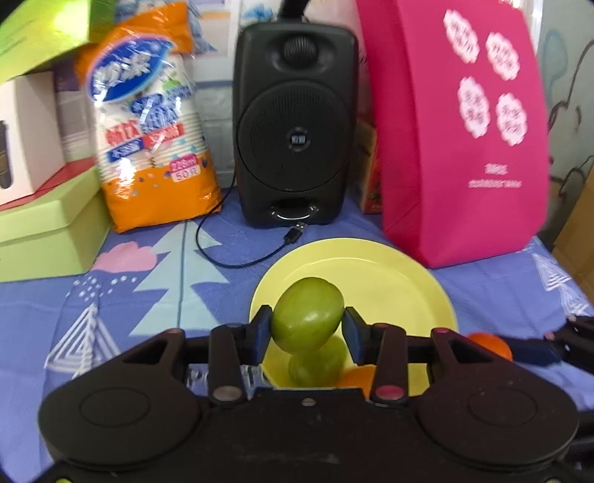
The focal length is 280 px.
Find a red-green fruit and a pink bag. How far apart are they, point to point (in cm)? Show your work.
Red-green fruit: pixel (308, 312), depth ~ 13.5 cm
Pink bag: pixel (459, 99), depth ~ 23.9 cm
Gap across the image ~ 25.4 cm
Depth gap = 23.9 - 13.5 = 10.4 cm
Straight-line distance = sqrt(gap across the image**2 + depth gap**2) = sqrt(25.4**2 + 10.4**2) = 27.4 cm
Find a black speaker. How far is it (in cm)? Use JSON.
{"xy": [296, 71], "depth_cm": 22.3}
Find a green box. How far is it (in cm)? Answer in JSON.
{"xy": [71, 233], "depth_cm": 20.8}
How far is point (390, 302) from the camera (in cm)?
26.0
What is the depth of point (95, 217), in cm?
25.9
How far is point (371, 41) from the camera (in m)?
0.25
